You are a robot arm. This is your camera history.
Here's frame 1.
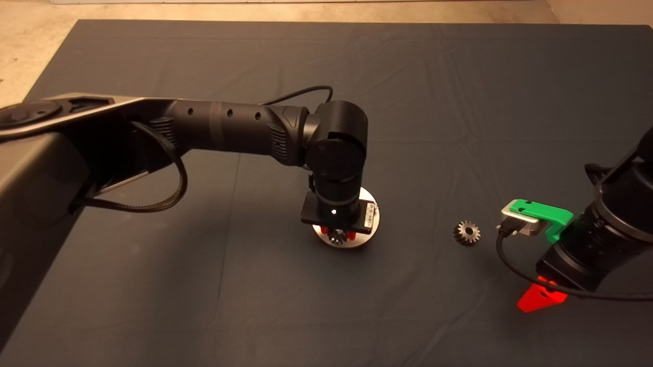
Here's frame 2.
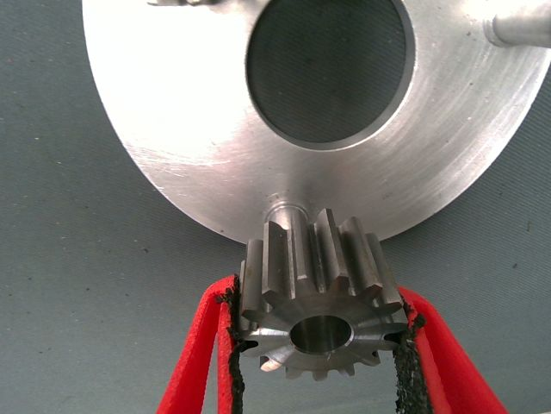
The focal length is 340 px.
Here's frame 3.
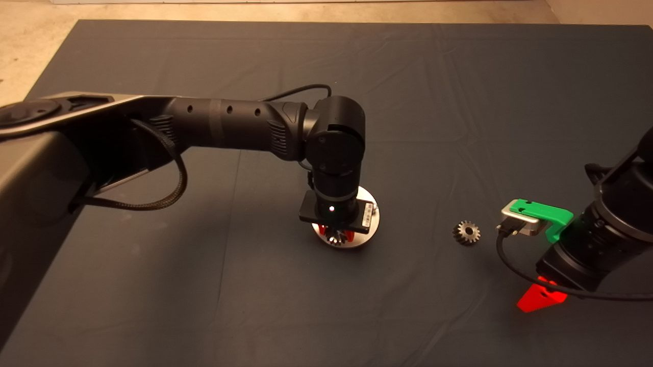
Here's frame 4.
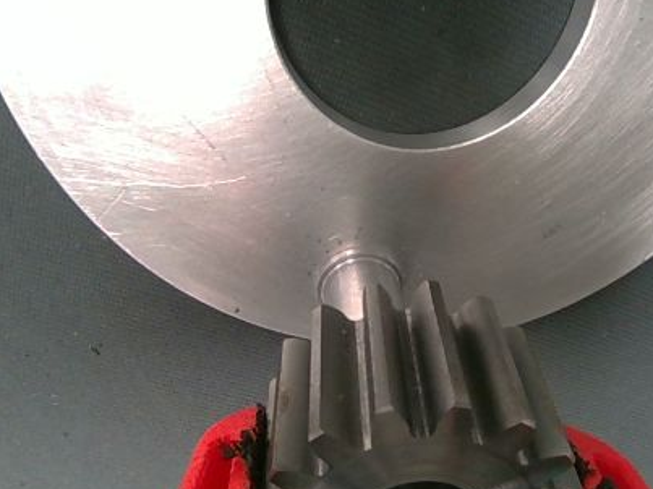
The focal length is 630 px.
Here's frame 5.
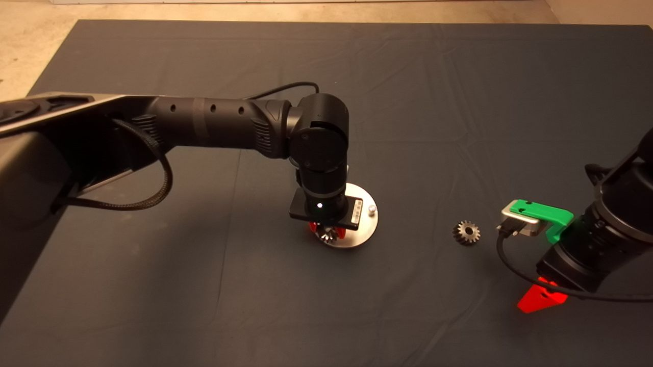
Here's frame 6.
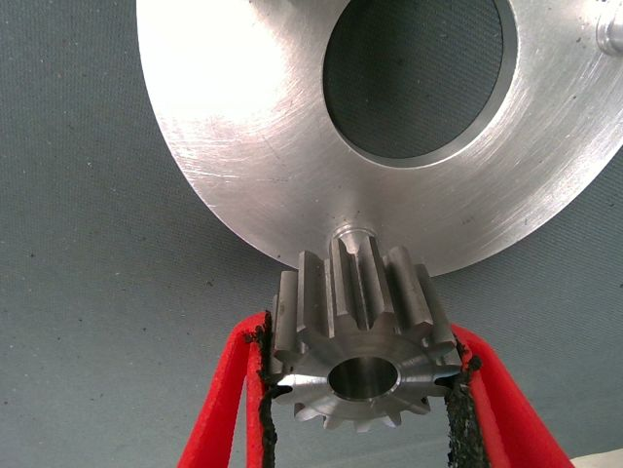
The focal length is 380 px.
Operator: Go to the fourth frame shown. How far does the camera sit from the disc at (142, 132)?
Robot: The range from the camera to the disc at (142, 132) is 4.2 in.
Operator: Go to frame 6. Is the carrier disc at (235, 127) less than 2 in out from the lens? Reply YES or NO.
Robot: NO.
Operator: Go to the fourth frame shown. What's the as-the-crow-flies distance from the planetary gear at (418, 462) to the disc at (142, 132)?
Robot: As the crow flies, the planetary gear at (418, 462) to the disc at (142, 132) is 2.7 in.
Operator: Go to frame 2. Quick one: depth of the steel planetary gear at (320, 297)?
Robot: Relative to the camera, the steel planetary gear at (320, 297) sits at a depth of 2.9 in.
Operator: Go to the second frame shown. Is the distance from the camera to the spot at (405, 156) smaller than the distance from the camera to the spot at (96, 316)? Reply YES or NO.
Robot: YES.
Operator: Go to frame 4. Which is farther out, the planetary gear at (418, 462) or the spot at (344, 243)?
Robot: Ranking the planetary gear at (418, 462) and the spot at (344, 243) by depth, the farther comes out as the spot at (344, 243).
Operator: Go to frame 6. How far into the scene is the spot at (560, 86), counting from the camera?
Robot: From where the picture was taken, the spot at (560, 86) is about 4.0 in away.
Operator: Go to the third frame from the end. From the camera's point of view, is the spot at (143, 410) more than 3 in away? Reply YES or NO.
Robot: YES.
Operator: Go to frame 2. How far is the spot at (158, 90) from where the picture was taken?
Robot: The estimated depth of the spot at (158, 90) from the camera is 3.9 in.
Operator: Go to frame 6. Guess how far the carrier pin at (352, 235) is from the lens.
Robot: In camera coordinates, the carrier pin at (352, 235) has a depth of 4.8 in.
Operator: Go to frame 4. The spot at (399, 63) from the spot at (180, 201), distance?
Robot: The spot at (180, 201) lies at a distance from the spot at (399, 63) of about 1.7 in.
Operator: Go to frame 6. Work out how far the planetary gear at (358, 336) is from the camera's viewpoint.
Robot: Looking through the camera, the planetary gear at (358, 336) is about 2.9 in away.
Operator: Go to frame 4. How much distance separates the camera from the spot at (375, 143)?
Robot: Looking through the camera, the spot at (375, 143) is about 4.3 in away.
